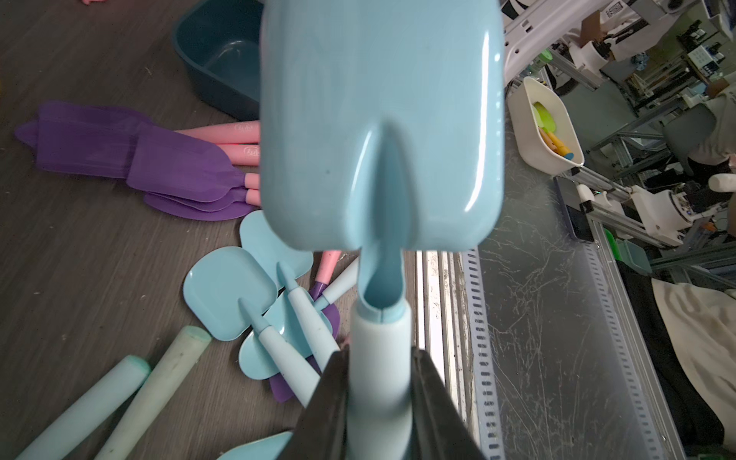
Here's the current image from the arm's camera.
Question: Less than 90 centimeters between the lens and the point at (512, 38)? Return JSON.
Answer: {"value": true}

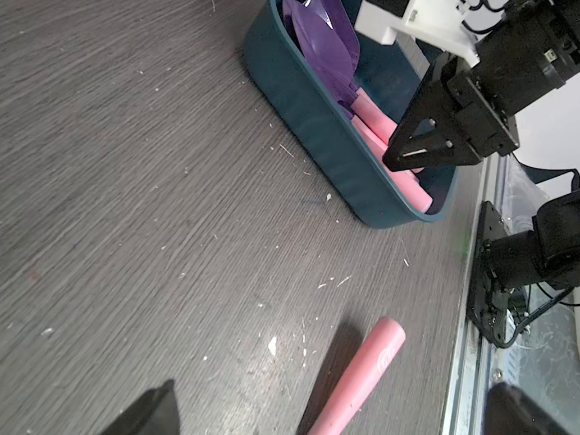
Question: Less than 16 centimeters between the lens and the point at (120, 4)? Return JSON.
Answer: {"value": false}

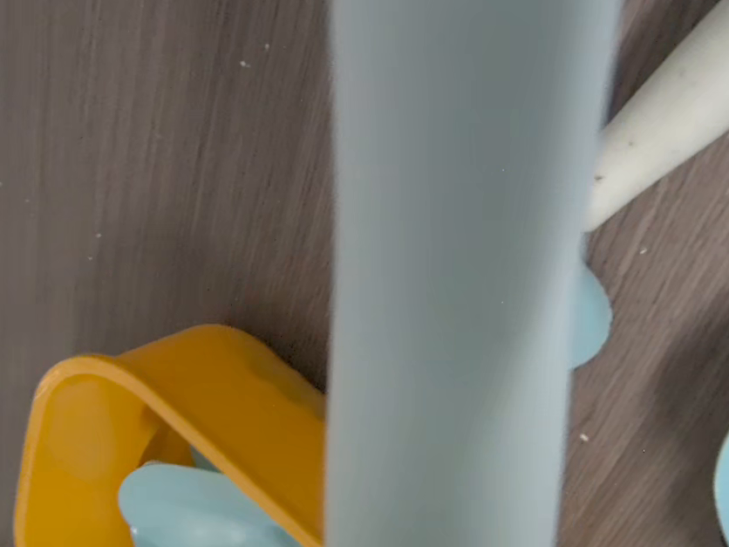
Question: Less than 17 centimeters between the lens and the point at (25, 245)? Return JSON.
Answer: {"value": false}

